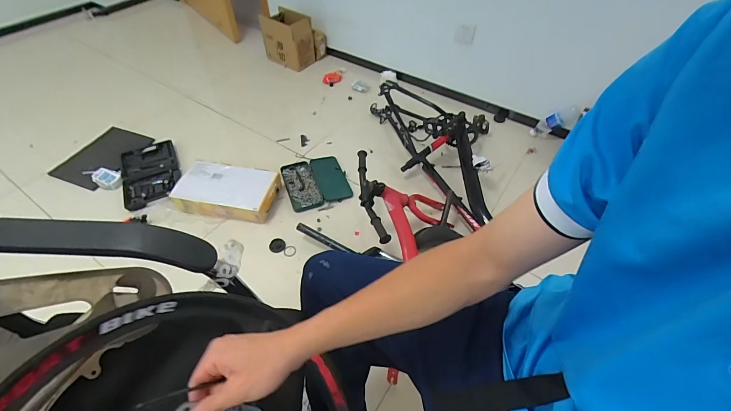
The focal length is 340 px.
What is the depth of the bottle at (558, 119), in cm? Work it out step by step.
Endpoints: (529, 132), (581, 113)
Actual span ≈ 25.2 cm
Apparent span = sqrt((581 - 529)^2 + (132 - 113)^2) = 55 px
Distance from the camera = focal length * actual span / apparent span = 340 * 25.2 / 55 = 155.8 cm
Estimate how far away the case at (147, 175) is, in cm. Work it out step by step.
Endpoints: (122, 184), (179, 166)
Actual span ≈ 24.6 cm
Apparent span = sqrt((179 - 122)^2 + (184 - 166)^2) = 60 px
Distance from the camera = focal length * actual span / apparent span = 340 * 24.6 / 60 = 139.4 cm
